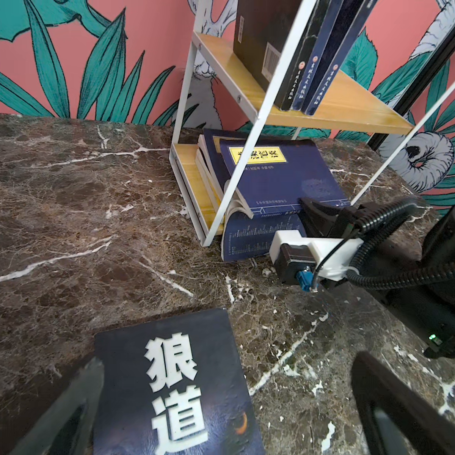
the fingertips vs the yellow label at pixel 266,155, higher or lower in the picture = lower
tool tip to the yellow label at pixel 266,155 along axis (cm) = 33.2
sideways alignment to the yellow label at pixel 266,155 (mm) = right 69
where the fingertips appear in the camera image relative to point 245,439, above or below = above
